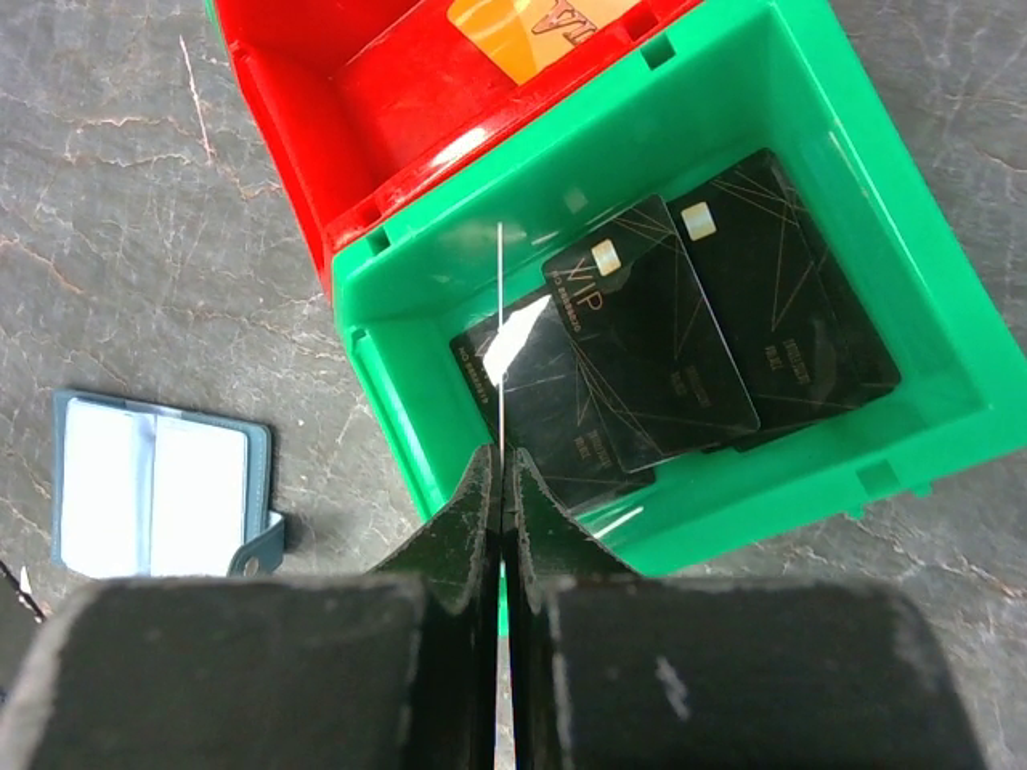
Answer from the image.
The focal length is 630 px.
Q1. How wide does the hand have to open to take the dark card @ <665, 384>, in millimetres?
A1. My estimate is 50 mm.

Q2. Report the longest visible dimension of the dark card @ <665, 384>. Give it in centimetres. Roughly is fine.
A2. I'd guess 8 cm.

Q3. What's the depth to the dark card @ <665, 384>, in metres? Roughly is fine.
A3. Somewhere near 0.22 m.

